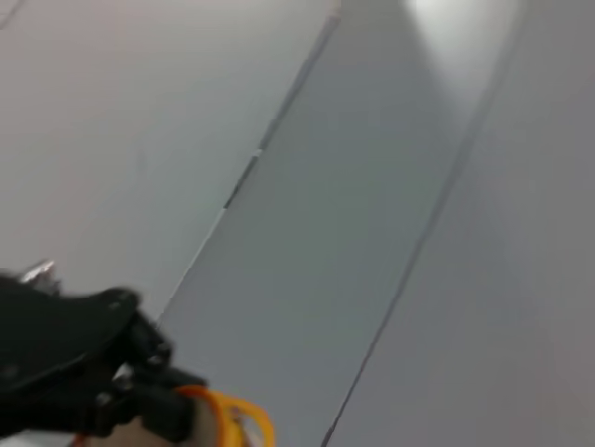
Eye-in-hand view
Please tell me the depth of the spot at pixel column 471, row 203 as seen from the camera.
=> around 67 cm
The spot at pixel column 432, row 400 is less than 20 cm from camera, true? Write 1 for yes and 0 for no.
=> 0
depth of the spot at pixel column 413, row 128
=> around 78 cm
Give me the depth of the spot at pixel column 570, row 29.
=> around 73 cm
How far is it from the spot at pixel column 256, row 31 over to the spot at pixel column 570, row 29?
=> around 47 cm
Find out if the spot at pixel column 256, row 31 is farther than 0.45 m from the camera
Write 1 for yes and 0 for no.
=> 1
